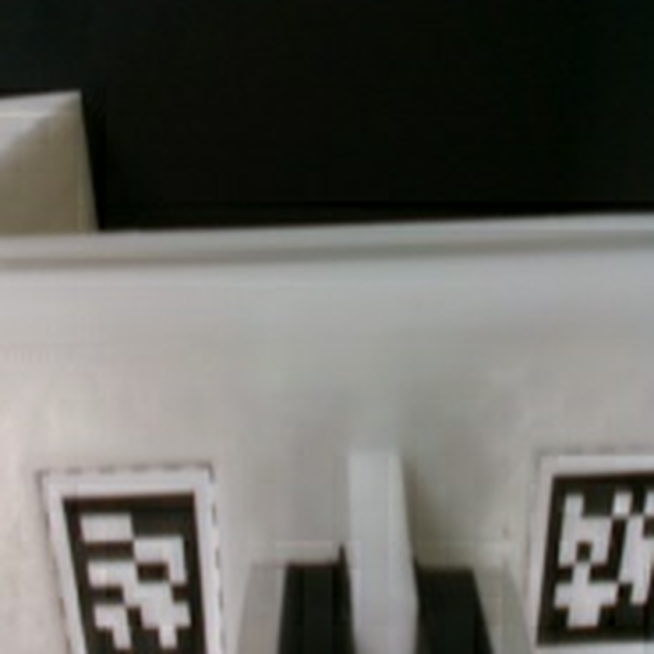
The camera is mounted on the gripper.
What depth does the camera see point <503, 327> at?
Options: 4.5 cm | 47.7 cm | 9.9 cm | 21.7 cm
9.9 cm
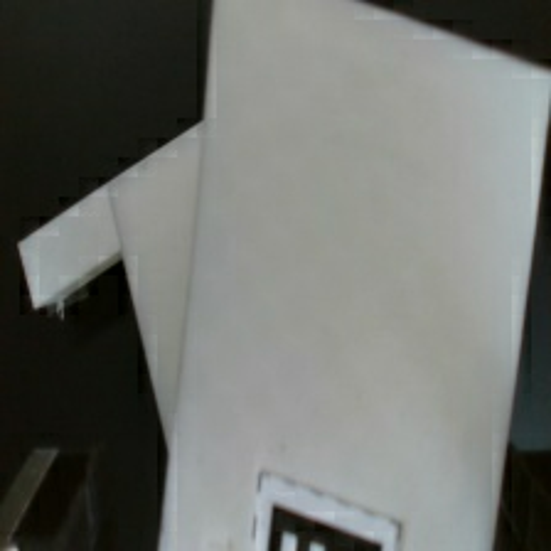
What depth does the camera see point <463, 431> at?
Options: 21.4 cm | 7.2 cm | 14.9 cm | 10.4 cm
7.2 cm
